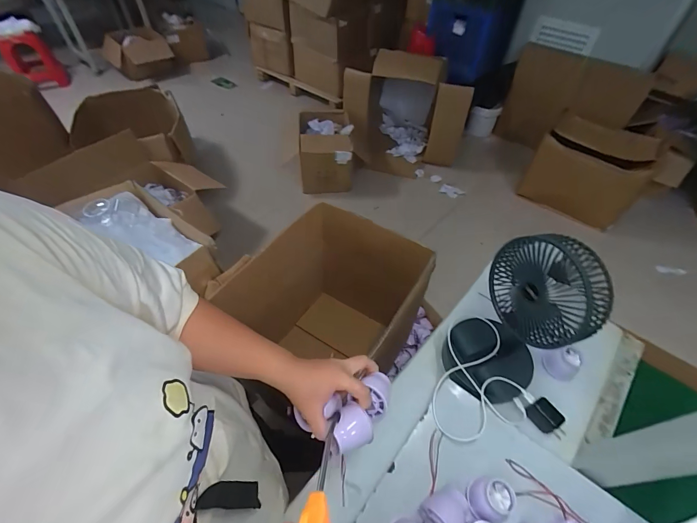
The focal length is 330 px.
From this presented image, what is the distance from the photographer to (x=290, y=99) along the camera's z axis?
258.4 cm

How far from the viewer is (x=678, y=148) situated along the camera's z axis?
1.871 metres

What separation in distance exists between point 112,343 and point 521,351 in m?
0.654

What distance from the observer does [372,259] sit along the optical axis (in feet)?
3.243

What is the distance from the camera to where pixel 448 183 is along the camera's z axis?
2102mm

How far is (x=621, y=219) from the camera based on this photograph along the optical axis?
1874mm

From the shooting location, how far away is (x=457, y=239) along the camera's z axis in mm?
1885

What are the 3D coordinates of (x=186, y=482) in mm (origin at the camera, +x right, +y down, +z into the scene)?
(-127, 174, 263)

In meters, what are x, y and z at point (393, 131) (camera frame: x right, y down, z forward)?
(0.346, -0.991, 2.540)

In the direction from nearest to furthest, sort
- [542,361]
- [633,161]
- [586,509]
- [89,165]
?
[586,509]
[542,361]
[89,165]
[633,161]

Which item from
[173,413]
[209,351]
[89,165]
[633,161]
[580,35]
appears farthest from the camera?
[580,35]

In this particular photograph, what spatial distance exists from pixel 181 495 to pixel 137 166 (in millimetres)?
1704

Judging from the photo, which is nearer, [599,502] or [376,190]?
[599,502]

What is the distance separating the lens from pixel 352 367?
1.578 ft

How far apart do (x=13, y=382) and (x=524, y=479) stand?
61.2 centimetres

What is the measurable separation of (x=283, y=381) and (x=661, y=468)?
0.489m

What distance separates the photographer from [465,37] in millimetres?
2309

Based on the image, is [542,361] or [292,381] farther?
[542,361]

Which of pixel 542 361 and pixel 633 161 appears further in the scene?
pixel 633 161

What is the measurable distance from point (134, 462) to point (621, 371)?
798 millimetres

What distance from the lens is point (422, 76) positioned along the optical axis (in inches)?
76.62

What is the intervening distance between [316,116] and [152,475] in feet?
6.819

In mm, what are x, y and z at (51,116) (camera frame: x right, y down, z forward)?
(-1329, -648, 1498)
